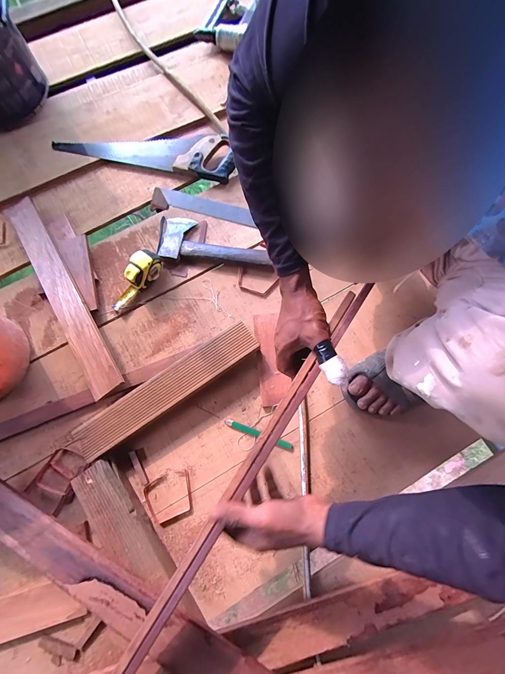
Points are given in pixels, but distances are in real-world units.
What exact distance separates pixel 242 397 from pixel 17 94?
92.5 centimetres

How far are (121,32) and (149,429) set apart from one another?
1197 mm

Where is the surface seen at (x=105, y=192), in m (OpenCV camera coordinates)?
(-0.362, -0.354, 0.693)

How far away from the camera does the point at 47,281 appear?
2.015 ft

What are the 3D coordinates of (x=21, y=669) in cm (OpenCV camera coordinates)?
(-38.6, 55.5, 47.2)

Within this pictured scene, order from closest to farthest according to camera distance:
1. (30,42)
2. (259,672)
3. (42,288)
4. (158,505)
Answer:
1. (259,672)
2. (158,505)
3. (42,288)
4. (30,42)

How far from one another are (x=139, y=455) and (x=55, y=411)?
191mm

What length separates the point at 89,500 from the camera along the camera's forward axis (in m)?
0.496

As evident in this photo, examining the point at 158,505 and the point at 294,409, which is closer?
the point at 294,409

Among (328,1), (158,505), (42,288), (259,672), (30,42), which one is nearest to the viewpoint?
(328,1)

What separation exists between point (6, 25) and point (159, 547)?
3.877 feet

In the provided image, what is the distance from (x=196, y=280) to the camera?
637mm

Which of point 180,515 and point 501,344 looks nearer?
point 501,344

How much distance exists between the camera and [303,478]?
52.0 cm

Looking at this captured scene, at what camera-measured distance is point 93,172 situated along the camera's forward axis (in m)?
0.715

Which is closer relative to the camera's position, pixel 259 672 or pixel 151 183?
pixel 259 672

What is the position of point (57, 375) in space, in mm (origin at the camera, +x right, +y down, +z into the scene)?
(-410, 80, 594)

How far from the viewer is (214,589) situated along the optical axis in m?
0.494

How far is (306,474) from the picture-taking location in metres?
0.523

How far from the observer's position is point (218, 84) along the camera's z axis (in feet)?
2.541

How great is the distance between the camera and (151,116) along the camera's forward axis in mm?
736

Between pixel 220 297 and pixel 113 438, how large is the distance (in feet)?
1.138

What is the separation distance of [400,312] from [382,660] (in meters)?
0.584
